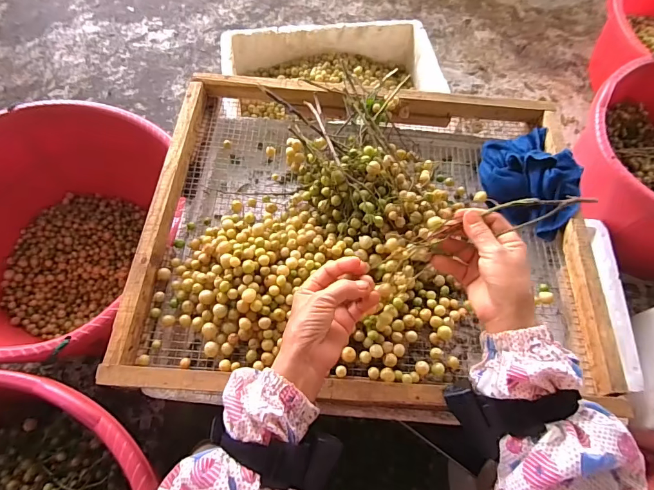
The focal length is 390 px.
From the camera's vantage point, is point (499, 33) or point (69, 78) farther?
point (499, 33)

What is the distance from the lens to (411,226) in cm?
51.5

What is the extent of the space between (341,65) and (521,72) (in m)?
0.611

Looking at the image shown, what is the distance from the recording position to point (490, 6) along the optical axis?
127.6cm

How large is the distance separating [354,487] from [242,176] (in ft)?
1.827

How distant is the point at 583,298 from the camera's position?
0.491 m

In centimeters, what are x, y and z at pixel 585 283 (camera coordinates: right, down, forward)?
(32.7, 4.9, 49.3)

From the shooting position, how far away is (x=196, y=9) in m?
1.231

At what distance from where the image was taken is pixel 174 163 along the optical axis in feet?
1.757

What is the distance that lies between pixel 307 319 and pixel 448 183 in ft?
1.109

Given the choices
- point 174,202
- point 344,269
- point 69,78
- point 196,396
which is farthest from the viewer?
point 69,78

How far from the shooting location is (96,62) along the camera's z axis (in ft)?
3.702

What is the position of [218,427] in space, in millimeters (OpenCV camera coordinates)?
(-96, 163, 345)

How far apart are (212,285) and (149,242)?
97mm

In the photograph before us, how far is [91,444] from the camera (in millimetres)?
563

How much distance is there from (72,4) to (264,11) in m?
0.600

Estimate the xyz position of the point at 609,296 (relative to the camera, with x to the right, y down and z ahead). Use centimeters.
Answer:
(51.6, 9.5, 71.1)

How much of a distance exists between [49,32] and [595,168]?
148.8cm

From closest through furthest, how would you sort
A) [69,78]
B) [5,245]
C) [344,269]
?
1. [344,269]
2. [5,245]
3. [69,78]

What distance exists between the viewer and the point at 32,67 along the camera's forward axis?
1.105 m

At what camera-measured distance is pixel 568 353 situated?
344 millimetres

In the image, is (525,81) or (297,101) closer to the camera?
(297,101)

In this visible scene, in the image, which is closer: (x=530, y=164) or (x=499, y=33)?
(x=530, y=164)
